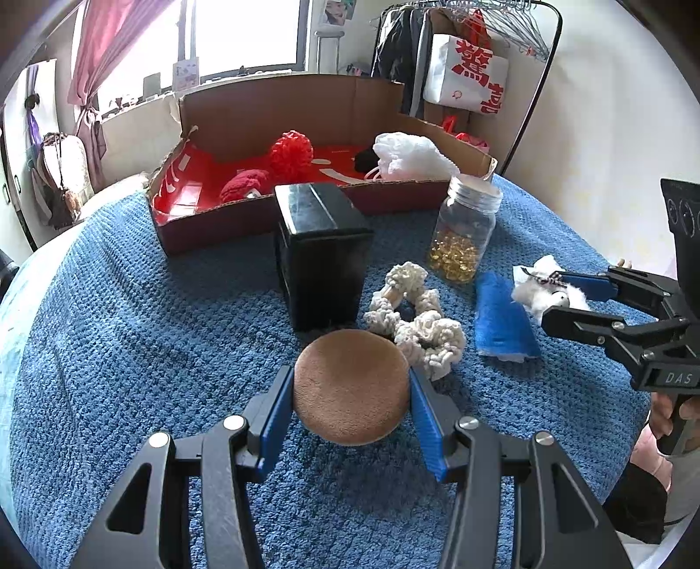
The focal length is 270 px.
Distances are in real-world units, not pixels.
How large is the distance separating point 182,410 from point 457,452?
0.134 m

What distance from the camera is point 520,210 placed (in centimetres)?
32.8

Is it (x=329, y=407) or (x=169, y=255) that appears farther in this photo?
(x=169, y=255)

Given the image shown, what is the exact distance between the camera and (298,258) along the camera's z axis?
0.122 m

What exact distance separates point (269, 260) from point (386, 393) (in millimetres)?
141

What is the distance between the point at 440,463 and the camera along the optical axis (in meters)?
0.067

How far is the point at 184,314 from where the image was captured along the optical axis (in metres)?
0.159

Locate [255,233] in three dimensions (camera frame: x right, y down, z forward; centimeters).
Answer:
(-8.2, -6.1, 21.6)

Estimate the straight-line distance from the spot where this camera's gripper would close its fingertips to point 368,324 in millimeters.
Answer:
40

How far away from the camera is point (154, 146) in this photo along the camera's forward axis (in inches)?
47.69

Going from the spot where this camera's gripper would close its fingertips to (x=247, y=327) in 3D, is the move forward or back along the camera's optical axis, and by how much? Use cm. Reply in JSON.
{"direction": "forward", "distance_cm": 2.8}

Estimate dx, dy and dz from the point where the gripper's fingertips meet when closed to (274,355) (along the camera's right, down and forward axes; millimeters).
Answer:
(-43, -6, 17)

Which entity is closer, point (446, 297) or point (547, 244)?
point (446, 297)

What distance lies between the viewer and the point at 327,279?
0.447ft

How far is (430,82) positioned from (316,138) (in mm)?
785

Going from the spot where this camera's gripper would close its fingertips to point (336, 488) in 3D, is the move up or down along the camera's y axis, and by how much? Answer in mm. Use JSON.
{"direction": "down", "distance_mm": 49}

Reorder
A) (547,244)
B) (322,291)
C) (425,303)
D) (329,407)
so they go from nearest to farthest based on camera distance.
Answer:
(329,407), (322,291), (425,303), (547,244)

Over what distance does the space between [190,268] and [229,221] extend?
0.049m

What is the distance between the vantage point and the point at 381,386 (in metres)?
0.109

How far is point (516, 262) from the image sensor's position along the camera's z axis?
0.768ft

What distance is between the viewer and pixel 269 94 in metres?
0.308

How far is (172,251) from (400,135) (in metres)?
0.267

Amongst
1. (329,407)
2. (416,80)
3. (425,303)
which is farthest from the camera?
(416,80)

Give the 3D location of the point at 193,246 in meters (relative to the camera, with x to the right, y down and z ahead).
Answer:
(-0.135, -0.049, 0.197)

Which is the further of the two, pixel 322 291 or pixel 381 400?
pixel 322 291

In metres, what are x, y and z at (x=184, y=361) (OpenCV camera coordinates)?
(-0.100, 0.034, 0.137)

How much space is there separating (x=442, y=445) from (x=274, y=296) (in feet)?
0.465
